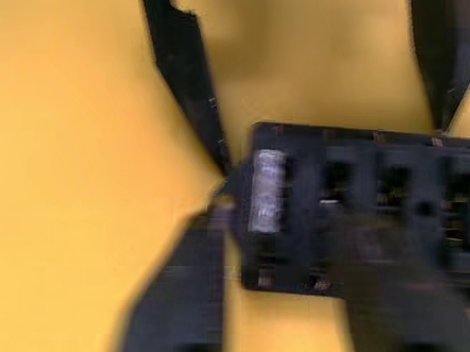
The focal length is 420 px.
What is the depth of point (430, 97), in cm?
13.3
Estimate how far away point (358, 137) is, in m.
0.13
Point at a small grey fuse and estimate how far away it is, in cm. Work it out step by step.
Location: (268, 164)
Opposite edges: (263, 232), (270, 150)
Size in the image = √((270 - 263)² + (232 - 150)²) = 82 px
Actual size ≈ 2.4 cm
Depth = focal length × actual size / size in the image = 420 × 2.4 / 82 = 12.3 cm
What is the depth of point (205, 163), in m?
0.14
